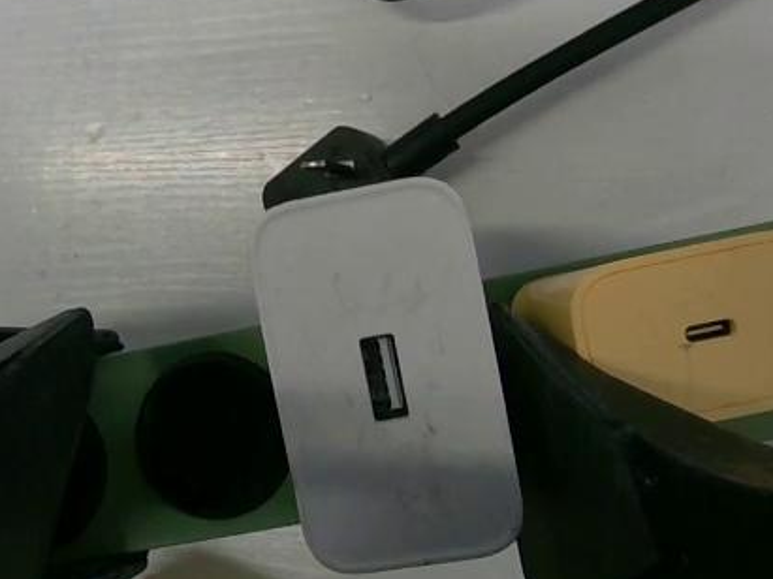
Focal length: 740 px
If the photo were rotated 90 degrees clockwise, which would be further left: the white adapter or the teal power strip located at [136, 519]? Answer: the teal power strip
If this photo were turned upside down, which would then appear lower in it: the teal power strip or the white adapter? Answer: the white adapter
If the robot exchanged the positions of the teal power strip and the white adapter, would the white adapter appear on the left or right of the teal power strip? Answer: left
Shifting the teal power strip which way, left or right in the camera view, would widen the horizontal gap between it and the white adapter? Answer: left
